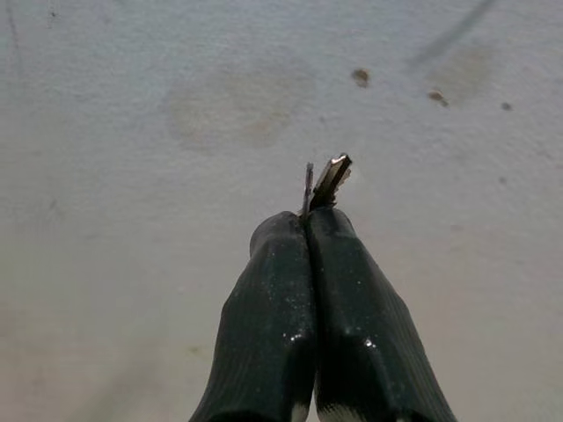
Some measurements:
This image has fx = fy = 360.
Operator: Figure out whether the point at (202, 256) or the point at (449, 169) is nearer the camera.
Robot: the point at (449, 169)
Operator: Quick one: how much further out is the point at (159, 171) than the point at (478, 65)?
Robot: 61 mm
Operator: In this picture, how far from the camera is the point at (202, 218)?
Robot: 216 mm
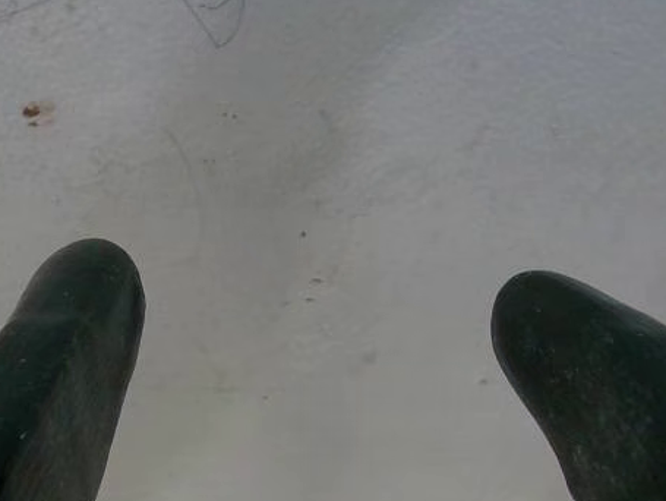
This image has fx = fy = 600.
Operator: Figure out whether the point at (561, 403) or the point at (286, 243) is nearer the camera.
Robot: the point at (561, 403)
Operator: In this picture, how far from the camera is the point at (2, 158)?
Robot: 322 mm
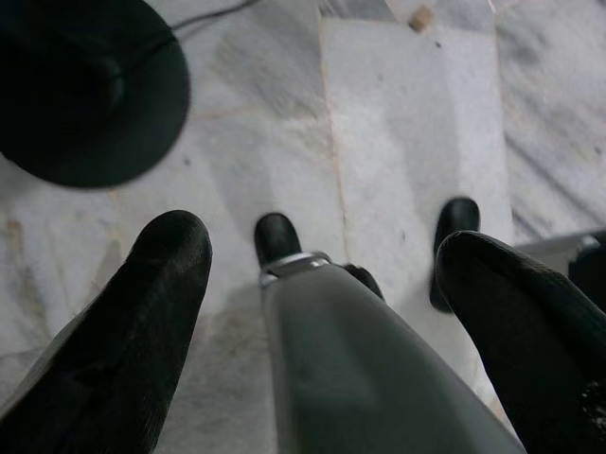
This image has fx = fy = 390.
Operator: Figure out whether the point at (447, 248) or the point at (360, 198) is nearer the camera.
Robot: the point at (447, 248)
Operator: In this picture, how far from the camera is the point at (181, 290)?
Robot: 81 mm
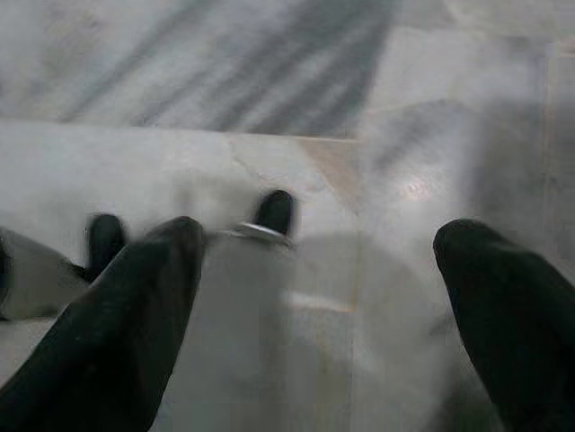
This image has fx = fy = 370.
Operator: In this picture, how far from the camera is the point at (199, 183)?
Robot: 623 mm
